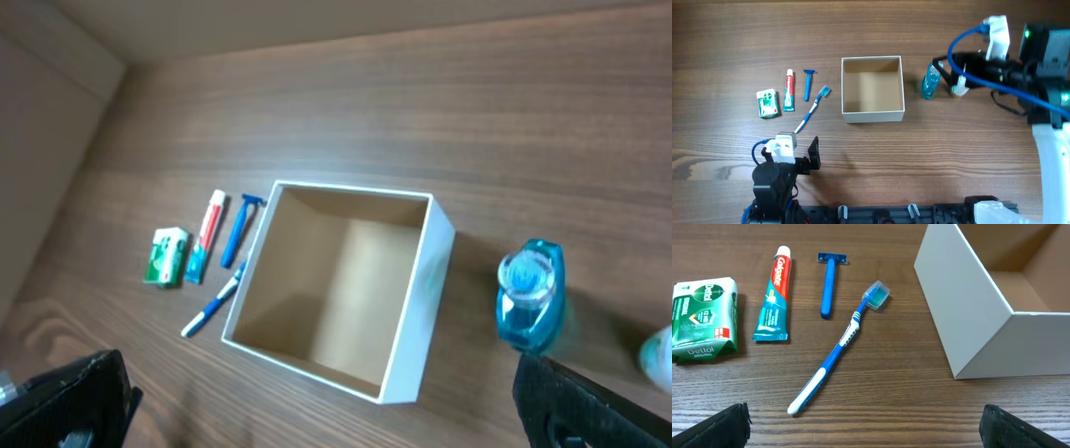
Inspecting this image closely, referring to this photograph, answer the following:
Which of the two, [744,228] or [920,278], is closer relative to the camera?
[920,278]

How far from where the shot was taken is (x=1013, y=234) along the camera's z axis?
332 millimetres

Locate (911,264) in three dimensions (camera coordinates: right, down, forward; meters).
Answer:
(0.061, -0.108, 0.363)

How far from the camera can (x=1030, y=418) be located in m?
0.240

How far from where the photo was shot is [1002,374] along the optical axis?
0.260 m

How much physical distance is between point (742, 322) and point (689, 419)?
0.105m

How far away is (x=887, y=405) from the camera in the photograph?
226 mm

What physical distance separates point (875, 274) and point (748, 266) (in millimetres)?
169

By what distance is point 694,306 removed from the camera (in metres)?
0.226

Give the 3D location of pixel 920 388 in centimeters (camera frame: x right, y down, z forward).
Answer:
(4.9, 5.2, 24.2)

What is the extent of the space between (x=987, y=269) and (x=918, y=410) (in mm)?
270

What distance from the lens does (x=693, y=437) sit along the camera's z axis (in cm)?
6.6

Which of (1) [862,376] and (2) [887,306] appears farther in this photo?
(2) [887,306]

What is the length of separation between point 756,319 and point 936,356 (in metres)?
0.202

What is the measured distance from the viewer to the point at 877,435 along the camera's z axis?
20.9cm

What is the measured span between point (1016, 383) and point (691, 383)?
32.1 cm

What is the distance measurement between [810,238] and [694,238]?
16.1 cm

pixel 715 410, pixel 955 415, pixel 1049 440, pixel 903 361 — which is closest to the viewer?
pixel 1049 440

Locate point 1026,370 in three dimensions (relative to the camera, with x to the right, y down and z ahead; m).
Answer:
(0.166, 0.037, 0.259)

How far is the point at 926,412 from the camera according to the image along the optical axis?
228mm

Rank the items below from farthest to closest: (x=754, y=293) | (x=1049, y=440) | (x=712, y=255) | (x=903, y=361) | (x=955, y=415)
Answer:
1. (x=712, y=255)
2. (x=754, y=293)
3. (x=903, y=361)
4. (x=955, y=415)
5. (x=1049, y=440)

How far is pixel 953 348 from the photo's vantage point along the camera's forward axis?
25.5 centimetres

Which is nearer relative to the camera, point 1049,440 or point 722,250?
point 1049,440
